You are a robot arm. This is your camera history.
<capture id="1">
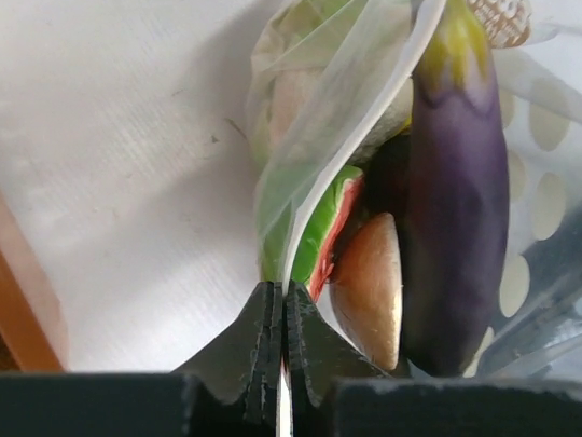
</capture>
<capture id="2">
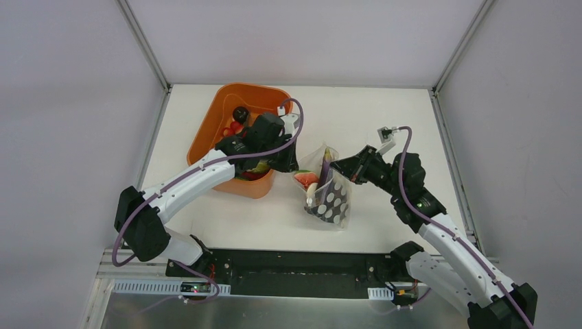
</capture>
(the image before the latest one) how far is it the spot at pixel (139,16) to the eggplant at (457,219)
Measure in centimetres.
~22.4 centimetres

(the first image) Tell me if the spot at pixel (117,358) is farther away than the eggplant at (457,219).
yes

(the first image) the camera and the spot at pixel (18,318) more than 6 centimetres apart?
yes

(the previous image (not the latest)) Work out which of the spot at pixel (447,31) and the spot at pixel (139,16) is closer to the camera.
The spot at pixel (447,31) is nearer the lens.

